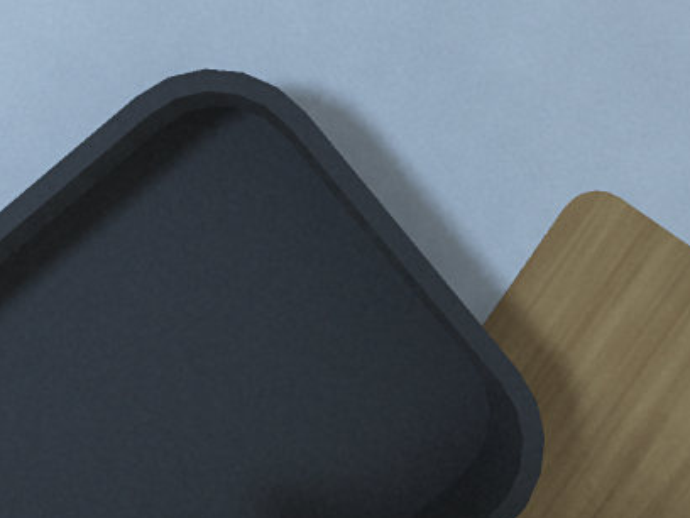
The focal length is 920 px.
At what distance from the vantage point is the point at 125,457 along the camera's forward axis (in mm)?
219

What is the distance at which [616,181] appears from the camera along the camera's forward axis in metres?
0.229

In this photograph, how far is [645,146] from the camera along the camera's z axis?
0.229m

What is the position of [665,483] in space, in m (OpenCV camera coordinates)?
(0.079, 0.056, 0.235)

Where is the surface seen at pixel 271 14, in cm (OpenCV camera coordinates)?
(-1.8, -5.9, 21.9)

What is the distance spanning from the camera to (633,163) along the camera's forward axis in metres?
0.229

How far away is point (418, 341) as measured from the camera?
0.733 feet

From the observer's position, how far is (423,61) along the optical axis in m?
0.223

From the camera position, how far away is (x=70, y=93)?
0.708 ft

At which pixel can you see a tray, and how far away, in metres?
(142, 415), 0.219 metres

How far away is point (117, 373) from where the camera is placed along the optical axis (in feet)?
0.713

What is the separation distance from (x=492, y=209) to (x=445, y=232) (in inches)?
0.51
